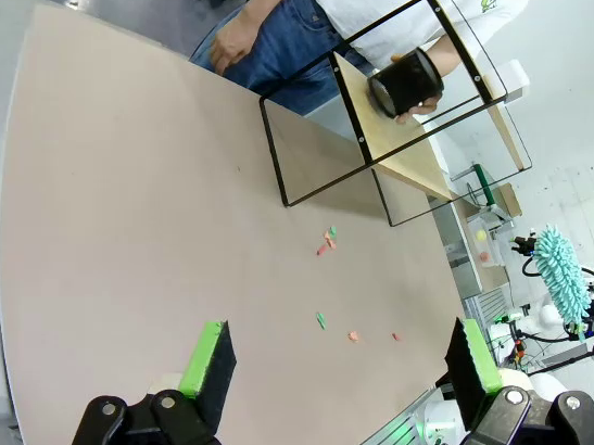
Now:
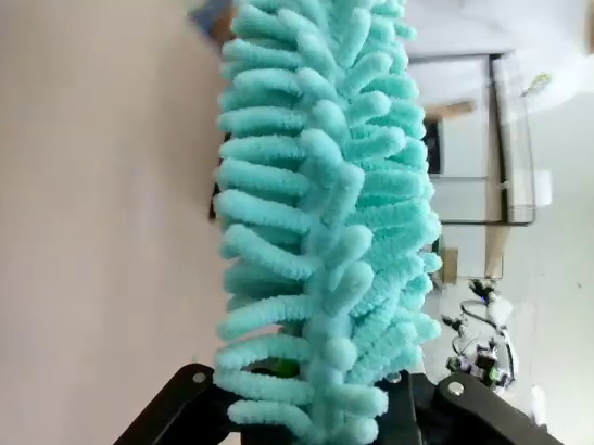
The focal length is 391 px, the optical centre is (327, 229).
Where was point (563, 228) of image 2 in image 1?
[592, 116]
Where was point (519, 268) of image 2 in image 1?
[568, 169]
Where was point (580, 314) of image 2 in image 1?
out of view
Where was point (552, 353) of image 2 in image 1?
out of view
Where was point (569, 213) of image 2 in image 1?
[592, 100]
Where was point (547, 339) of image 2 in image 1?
out of view
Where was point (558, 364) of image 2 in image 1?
out of view
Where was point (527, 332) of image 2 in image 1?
out of view
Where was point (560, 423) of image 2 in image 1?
out of view
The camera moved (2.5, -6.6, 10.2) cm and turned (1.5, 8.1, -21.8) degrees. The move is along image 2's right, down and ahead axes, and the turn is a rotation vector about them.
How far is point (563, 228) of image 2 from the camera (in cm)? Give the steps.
Same point in image 1: (592, 116)
Lens distortion: too large to triangulate
Depth ≈ 380.9 cm
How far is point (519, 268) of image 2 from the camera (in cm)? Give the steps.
Same point in image 1: (568, 169)
Lens distortion: too large to triangulate
Depth ≈ 387.1 cm
